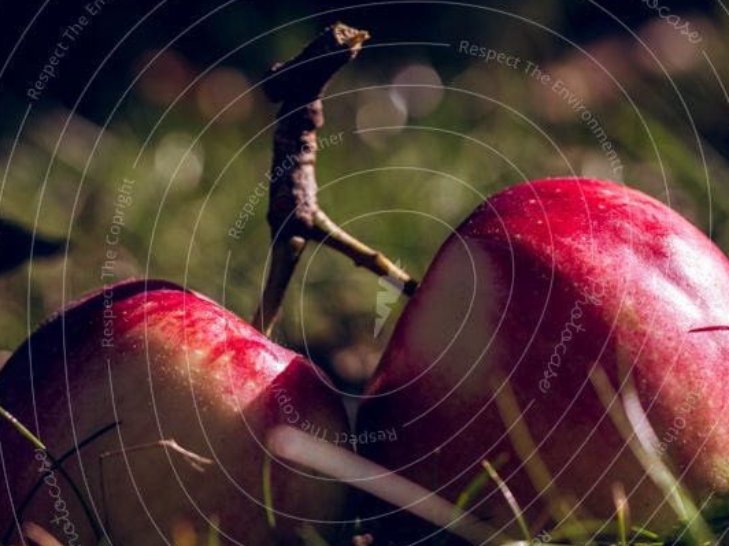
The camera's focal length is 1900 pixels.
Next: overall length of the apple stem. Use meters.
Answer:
About 0.057m
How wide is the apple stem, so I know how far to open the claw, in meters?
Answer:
About 0.008m
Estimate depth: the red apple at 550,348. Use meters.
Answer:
About 0.320m
